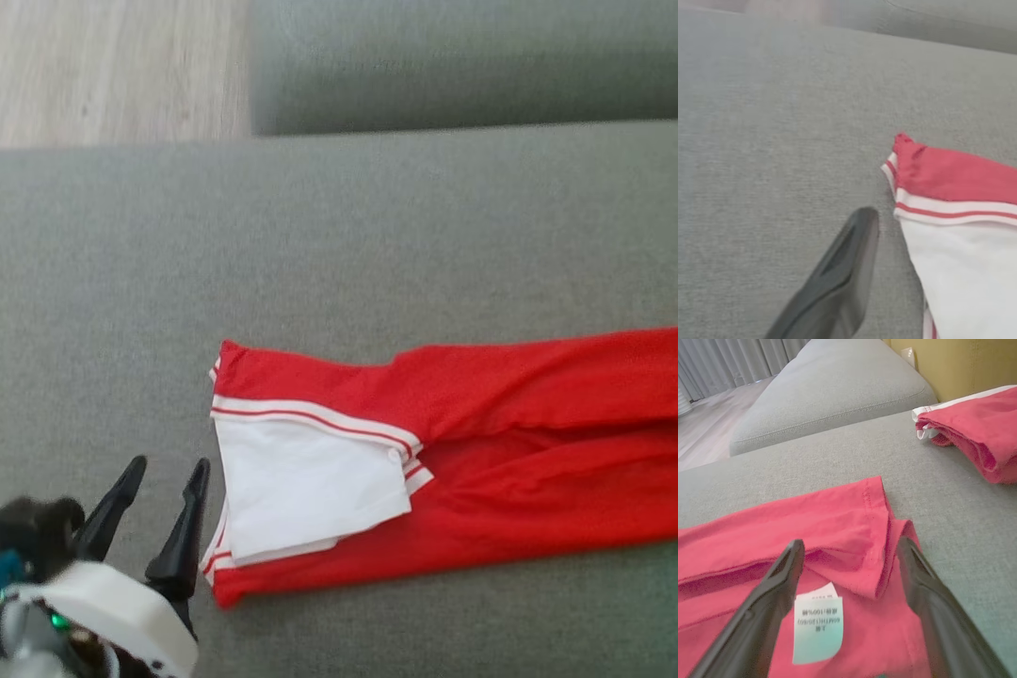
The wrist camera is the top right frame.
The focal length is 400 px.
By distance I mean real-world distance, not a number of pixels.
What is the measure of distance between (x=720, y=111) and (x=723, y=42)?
10.3cm

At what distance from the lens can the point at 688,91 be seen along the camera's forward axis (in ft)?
0.987

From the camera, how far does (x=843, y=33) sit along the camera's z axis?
41.4 centimetres

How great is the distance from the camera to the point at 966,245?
205mm

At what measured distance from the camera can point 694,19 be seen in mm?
390

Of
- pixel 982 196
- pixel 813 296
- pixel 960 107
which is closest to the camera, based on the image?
pixel 813 296

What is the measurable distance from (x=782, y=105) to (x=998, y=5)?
49.2 centimetres

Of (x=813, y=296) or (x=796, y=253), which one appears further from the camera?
(x=796, y=253)

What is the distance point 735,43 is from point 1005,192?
0.842 feet

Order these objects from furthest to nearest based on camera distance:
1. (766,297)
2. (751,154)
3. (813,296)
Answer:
(751,154) → (766,297) → (813,296)

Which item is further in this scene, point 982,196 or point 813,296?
point 982,196

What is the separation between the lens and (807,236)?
21.9 centimetres

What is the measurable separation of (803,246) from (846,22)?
1.885 feet

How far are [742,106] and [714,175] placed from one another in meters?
0.066

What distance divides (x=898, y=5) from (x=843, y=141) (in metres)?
0.412

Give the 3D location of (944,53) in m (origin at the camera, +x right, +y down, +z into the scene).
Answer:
(0.099, -0.121, 0.406)

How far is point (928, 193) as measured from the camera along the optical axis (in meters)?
0.225

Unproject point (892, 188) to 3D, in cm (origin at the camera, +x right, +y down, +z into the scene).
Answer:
(2.6, 1.1, 23.3)

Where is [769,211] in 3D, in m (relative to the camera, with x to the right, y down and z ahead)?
(-0.040, 0.023, 0.229)

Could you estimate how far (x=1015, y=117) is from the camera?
0.315 metres

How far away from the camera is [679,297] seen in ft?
0.636

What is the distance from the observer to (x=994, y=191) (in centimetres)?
22.6

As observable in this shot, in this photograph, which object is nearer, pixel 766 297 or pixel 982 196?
pixel 766 297
